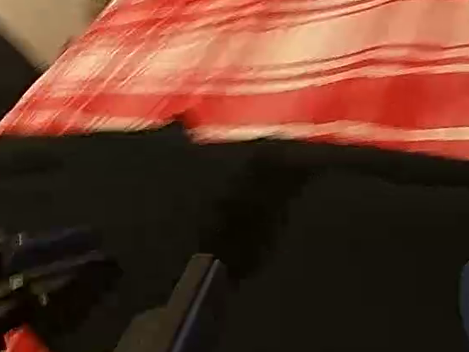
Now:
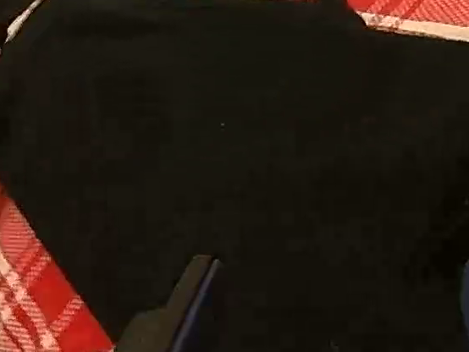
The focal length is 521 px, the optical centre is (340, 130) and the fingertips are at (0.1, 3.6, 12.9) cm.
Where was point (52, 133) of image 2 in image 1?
[6, 253]
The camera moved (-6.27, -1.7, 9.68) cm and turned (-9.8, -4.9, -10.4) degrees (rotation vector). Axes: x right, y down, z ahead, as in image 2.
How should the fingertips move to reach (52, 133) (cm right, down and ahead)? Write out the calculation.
Same point in image 1: (6, 253)
Lens distortion: too large to triangulate
Depth by eye ≈ 25.3 cm
Right of the camera ≈ -15.7 cm
Down from the camera ≈ 0.1 cm
Offset = (right, down, depth) - fingertips = (-15.7, 0.1, 25.3) - (0.1, 3.6, 12.9) = (-15.8, -3.5, 12.4) cm
Between the fingers? no
